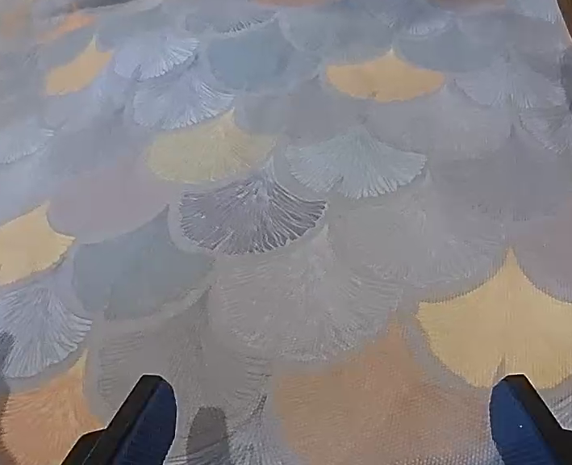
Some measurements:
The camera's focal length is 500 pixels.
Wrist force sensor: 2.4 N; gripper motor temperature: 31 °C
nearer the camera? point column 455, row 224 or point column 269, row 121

point column 455, row 224

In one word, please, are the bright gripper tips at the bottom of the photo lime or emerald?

Dark

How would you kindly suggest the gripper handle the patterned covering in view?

Please touch it lightly and lift it slowly from an edge, if it is loose, to avoid creasing or scratching it.

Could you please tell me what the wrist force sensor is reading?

The wrist force sensor is reading 2.4 N.

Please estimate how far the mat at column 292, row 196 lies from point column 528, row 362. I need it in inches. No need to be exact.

4

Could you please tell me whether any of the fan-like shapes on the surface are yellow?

Yes, several of the fan-like shapes are yellow.

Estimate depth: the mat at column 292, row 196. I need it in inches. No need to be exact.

7

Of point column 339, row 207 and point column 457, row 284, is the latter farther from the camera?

nope

